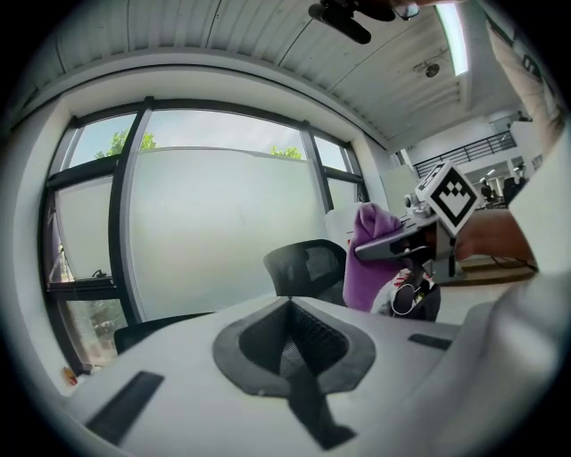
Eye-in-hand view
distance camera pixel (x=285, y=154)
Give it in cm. roughly 134.2 cm
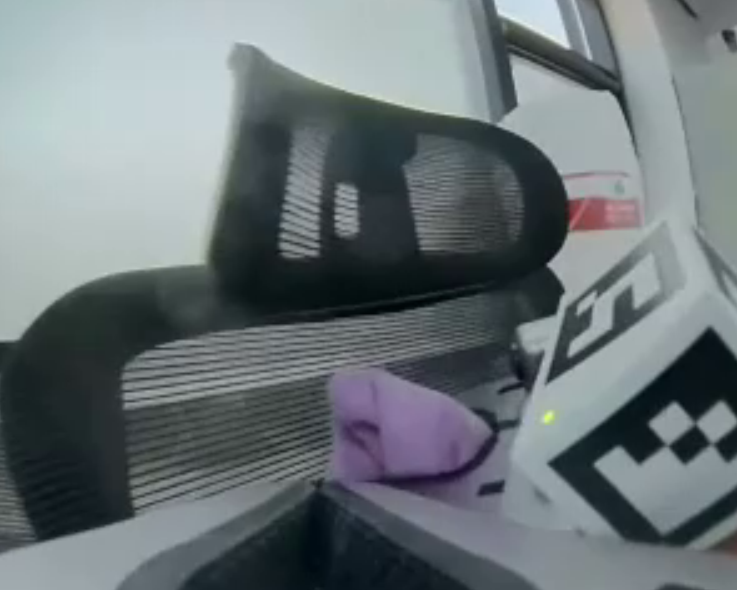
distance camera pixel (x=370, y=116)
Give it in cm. roughly 29.6 cm
